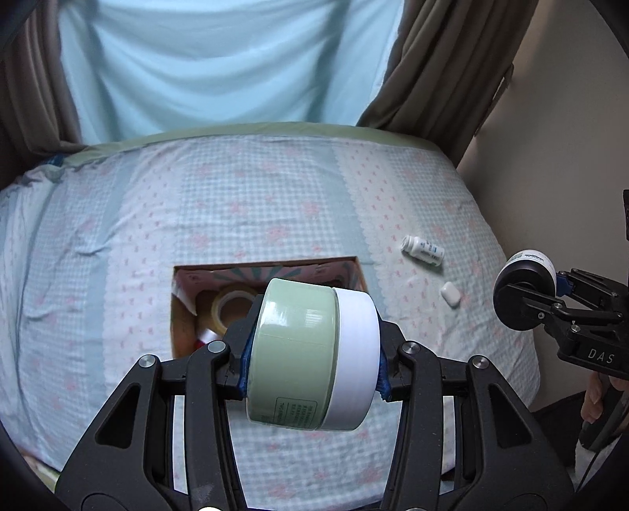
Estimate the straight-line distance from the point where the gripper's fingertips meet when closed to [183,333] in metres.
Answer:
0.299

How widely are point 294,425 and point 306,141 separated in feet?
2.307

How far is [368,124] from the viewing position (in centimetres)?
83.9

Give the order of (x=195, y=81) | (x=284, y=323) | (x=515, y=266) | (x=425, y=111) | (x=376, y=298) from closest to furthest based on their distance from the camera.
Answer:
(x=284, y=323) → (x=515, y=266) → (x=376, y=298) → (x=195, y=81) → (x=425, y=111)

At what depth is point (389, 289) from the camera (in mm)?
498

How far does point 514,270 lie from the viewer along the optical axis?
0.128 m

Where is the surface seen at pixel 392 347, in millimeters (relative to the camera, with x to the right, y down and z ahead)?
(28, 38, 77)

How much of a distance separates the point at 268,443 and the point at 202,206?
0.508 metres

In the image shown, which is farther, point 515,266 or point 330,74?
point 330,74

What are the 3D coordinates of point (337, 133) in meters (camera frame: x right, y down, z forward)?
(0.073, -0.346, 0.722)

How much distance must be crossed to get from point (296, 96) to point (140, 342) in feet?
3.104

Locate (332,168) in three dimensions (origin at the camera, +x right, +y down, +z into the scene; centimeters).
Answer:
(4.8, -20.0, 64.0)

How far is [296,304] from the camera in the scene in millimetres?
80

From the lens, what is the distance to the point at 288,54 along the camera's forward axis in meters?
0.670

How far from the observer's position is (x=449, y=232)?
607 mm

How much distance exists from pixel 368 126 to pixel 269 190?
0.530m

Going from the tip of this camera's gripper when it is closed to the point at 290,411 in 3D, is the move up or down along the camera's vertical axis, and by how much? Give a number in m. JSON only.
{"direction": "down", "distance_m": 0.025}

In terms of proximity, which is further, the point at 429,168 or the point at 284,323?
the point at 429,168

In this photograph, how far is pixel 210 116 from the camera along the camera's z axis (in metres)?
0.813

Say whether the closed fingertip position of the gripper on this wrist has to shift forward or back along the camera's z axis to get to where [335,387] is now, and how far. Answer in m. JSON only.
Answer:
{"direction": "back", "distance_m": 0.062}

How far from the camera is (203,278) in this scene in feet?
1.228

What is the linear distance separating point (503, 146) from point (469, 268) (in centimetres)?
56.1

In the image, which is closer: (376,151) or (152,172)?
(152,172)

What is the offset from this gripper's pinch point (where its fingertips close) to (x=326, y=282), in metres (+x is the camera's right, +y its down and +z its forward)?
(0.023, 0.047, 0.341)

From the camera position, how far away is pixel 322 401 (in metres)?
0.068

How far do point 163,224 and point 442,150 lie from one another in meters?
1.071

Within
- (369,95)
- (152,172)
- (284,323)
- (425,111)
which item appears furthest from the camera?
(369,95)
